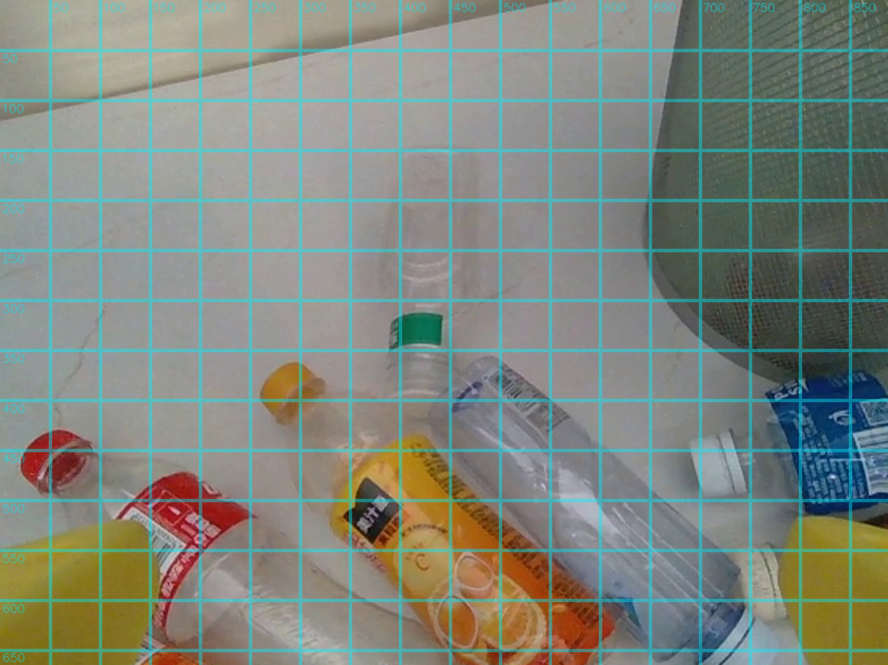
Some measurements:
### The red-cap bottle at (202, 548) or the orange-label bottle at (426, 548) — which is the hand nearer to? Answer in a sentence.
It's the orange-label bottle that's closer.

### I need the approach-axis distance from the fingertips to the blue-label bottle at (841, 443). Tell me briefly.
15.5cm forward.

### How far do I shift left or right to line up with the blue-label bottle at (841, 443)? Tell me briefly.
Around 16.6cm to the right.

